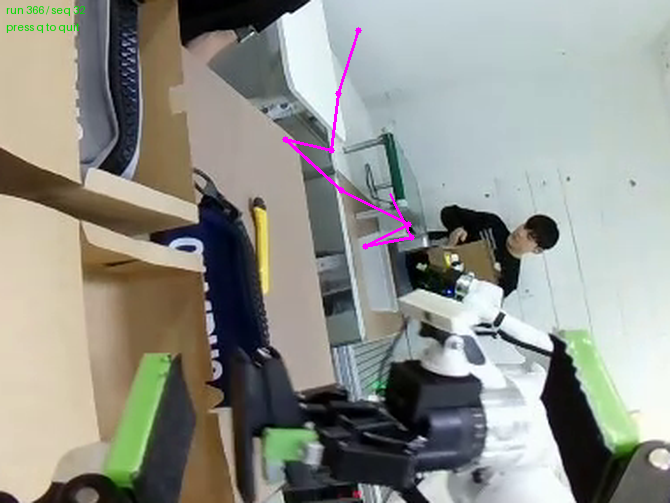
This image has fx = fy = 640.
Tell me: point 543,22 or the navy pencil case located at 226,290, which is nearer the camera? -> the navy pencil case located at 226,290
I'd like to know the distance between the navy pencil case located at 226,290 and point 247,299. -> 0.03 m
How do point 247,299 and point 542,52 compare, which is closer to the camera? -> point 247,299
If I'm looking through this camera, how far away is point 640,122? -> 3.32 m
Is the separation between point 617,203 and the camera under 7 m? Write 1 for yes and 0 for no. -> 1
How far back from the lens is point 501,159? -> 3.43 m
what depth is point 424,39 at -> 3.14 m
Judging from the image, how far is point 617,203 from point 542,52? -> 0.94 m
